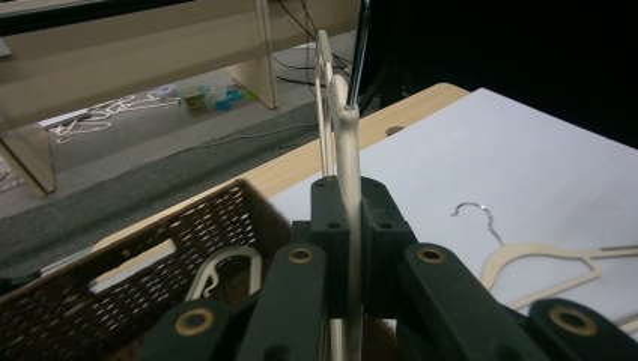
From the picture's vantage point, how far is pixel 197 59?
4.831ft

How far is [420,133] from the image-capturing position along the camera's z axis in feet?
1.944

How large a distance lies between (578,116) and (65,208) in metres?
1.879

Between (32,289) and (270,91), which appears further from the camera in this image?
(270,91)

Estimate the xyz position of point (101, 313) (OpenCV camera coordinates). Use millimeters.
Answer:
(-212, 132, 317)

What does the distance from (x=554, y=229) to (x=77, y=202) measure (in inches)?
64.30

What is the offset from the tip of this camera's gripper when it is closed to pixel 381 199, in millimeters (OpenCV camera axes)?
(8, -1, -19)

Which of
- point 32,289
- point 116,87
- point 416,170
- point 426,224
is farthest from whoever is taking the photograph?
point 116,87

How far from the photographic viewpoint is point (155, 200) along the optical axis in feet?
4.478

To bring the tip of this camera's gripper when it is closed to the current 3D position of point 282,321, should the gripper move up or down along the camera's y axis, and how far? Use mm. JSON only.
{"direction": "down", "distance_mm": 17}

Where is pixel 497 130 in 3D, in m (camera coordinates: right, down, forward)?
(0.328, -0.090, 0.592)

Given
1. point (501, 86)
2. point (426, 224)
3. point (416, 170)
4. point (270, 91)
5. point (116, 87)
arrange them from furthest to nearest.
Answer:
point (270, 91), point (116, 87), point (501, 86), point (416, 170), point (426, 224)

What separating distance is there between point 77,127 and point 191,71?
2.770 feet

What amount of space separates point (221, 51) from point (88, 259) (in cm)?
141.9

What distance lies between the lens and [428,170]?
0.520m

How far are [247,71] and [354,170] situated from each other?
1932mm

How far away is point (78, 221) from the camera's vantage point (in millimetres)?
1294

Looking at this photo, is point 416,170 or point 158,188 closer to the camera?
point 416,170

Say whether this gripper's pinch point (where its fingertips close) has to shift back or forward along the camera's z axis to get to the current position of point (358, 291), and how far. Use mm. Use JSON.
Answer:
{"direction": "back", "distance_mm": 25}

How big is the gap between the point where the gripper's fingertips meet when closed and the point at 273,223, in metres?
0.235

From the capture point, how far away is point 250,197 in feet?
1.155

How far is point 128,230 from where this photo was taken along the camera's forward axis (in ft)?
1.435

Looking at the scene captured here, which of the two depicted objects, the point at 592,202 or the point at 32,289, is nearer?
the point at 32,289

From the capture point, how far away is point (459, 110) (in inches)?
25.28

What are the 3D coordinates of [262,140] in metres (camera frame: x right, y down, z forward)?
(-0.276, -0.195, 1.637)

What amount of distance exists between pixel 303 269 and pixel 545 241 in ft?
1.516

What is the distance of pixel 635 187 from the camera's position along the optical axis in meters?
0.480
